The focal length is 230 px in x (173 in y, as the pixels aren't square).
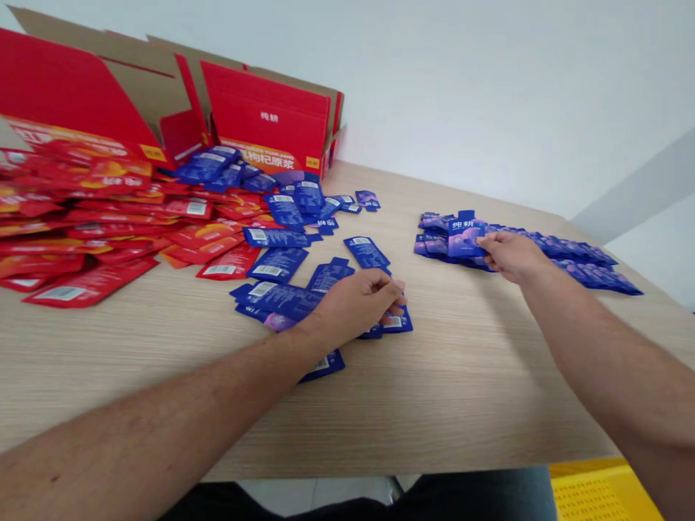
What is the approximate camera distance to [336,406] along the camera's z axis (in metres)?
0.247

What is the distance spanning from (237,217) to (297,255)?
141 millimetres

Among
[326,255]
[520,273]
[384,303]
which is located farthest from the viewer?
[326,255]

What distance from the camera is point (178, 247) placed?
388 millimetres

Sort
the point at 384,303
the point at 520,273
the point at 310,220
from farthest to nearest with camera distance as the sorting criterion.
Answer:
1. the point at 310,220
2. the point at 520,273
3. the point at 384,303

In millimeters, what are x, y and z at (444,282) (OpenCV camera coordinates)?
(198, 59, 433)

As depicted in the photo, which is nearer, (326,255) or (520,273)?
(520,273)

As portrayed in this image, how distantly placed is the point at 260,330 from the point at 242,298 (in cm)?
6.6

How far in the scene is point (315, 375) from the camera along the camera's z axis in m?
0.263

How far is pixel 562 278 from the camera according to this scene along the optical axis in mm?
248

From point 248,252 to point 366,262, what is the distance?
204mm

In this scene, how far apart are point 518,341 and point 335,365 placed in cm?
30.6

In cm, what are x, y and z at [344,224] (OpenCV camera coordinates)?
(-0.5, -11.3, 54.8)

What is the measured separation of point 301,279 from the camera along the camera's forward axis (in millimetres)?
389

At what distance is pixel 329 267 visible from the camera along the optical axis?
0.415 m

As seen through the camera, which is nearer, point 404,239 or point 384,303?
point 384,303

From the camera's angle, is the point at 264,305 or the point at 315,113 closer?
the point at 264,305

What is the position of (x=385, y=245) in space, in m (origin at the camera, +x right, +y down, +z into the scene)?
(0.086, -0.045, 0.502)

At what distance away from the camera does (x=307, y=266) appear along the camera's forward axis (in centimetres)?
41.4

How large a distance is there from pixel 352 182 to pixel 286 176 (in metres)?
0.299

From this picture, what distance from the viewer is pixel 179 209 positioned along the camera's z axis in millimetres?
406

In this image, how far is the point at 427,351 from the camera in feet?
0.995

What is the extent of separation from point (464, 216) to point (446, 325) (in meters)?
0.273
